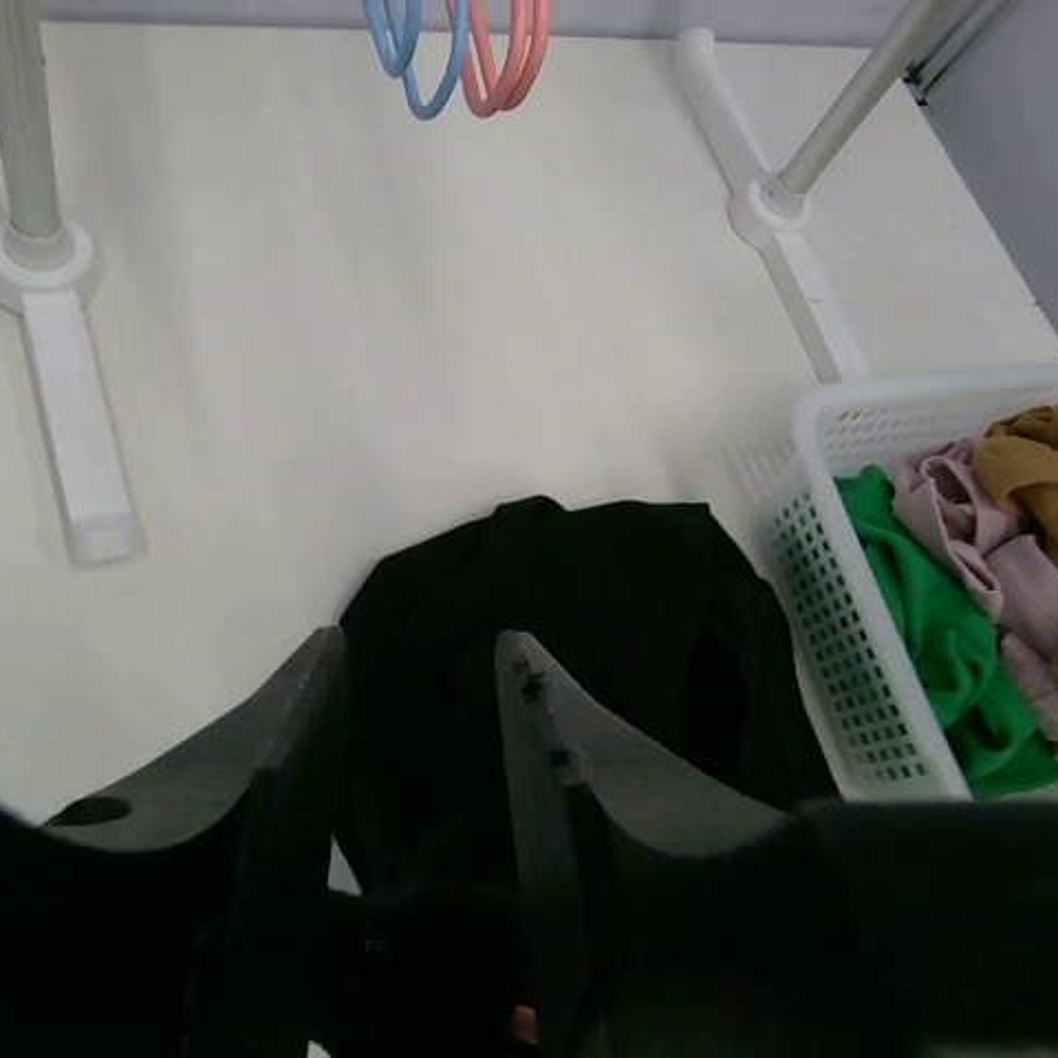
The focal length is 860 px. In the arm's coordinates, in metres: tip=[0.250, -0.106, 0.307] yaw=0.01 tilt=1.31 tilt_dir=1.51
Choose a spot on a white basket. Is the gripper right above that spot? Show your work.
White basket: pixel (869, 710)
Where the gripper would land: (270, 827)
Gap right in the image ≈ 0.315 m
Gap up in the image ≈ 0.066 m
Image right, in the arm's axes = (cos(yaw), sin(yaw)) = (cos(0.01), sin(0.01)) = (1.000, 0.010)
Image up, in the arm's axes = (-sin(yaw), cos(yaw)) = (-0.010, 1.000)
Move = gap right × image right + gap up × image up = 0.315 × (1.000, 0.010) + 0.066 × (-0.010, 1.000) = (0.314, 0.069) m
Target = tip + move = (0.250, -0.106) + (0.314, 0.069) = (0.564, -0.037) m
Length of the move = √(0.314² + 0.069²) = 0.321 m
Lined up (within 0.02 m)? 0.321 ≥ 0.02, so no
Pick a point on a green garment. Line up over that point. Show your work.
Green garment: pixel (948, 633)
Where the gripper would land: (270, 827)
Gap right in the image ≈ 0.335 m
Gap up in the image ≈ 0.098 m
Image right, in the arm's axes = (cos(yaw), sin(yaw)) = (cos(0.01), sin(0.01)) = (1.000, 0.010)
Image up, in the arm's axes = (-sin(yaw), cos(yaw)) = (-0.010, 1.000)
Move = gap right × image right + gap up × image up = 0.335 × (1.000, 0.010) + 0.098 × (-0.010, 1.000) = (0.334, 0.101) m
Target = tip + move = (0.250, -0.106) + (0.334, 0.101) = (0.584, -0.005) m
Length of the move = √(0.334² + 0.101²) = 0.349 m
Lined up already (within 0.02 m)? 0.349 ≥ 0.02, so no
